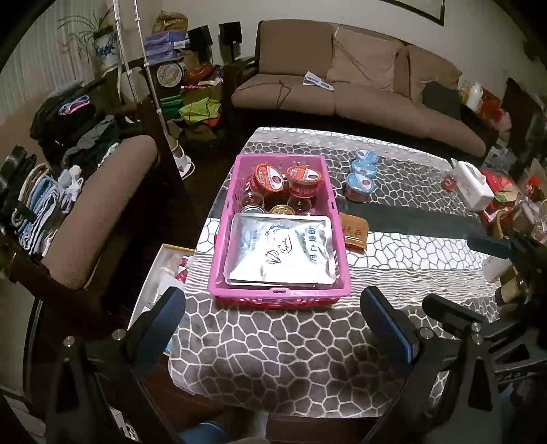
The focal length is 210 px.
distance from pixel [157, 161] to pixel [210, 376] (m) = 0.875
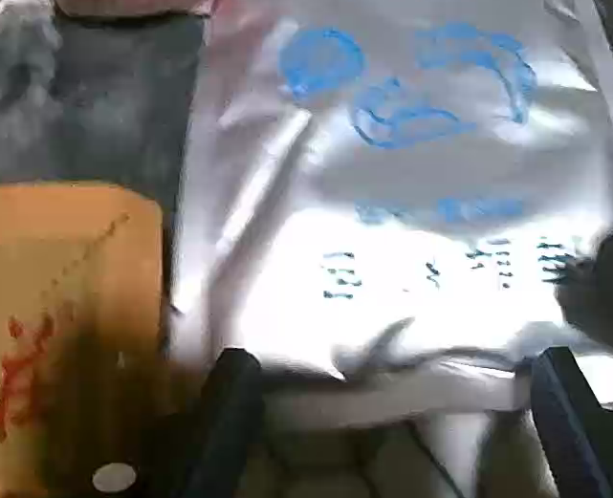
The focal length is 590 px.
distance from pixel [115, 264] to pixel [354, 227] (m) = 0.058
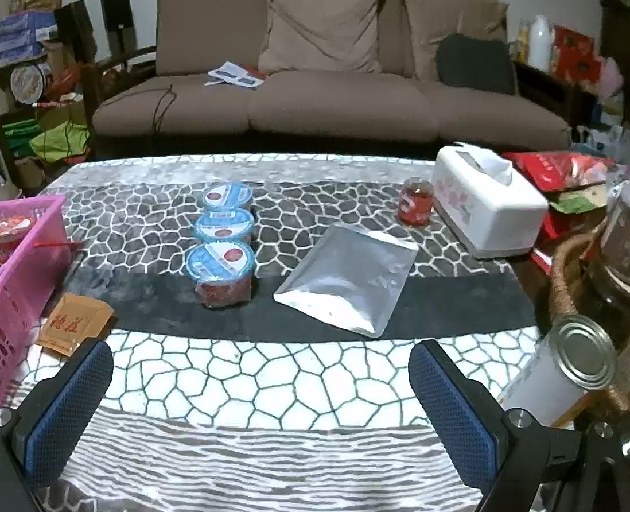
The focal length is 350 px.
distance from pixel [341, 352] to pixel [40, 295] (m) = 0.356
